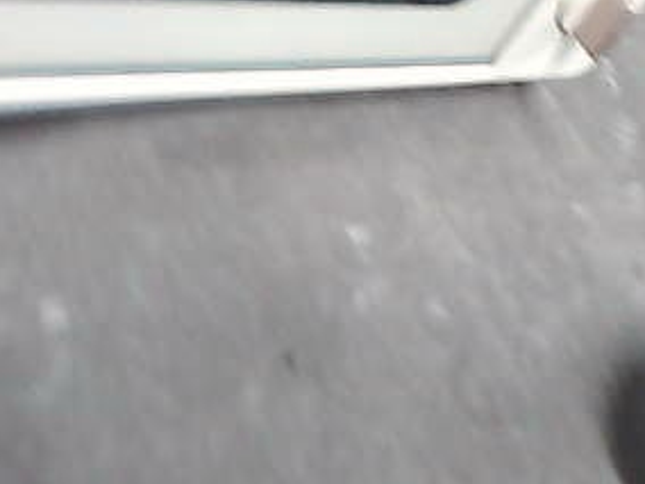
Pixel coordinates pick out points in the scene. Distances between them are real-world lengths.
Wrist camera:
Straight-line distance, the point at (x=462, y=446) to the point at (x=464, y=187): 13.2 cm.
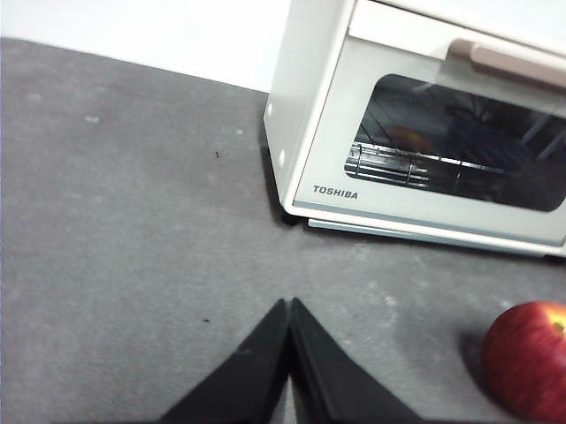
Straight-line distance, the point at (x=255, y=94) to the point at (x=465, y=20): 44.9 cm.
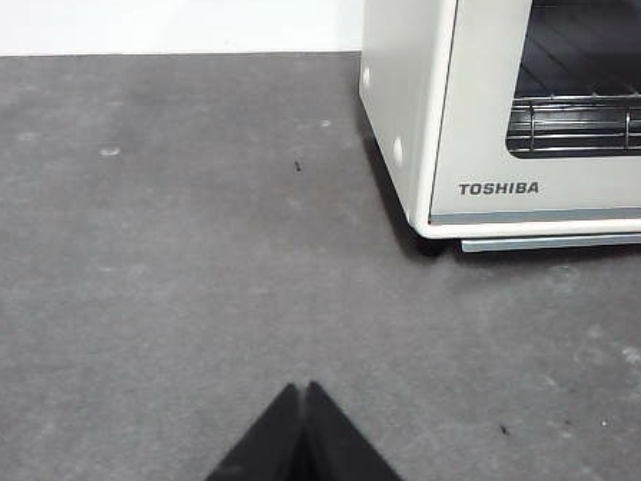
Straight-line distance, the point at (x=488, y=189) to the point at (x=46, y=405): 23.6 cm.
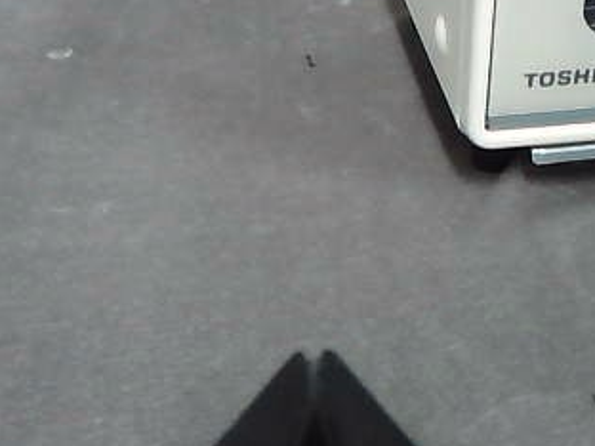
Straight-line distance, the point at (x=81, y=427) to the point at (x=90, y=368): 2.4 cm.
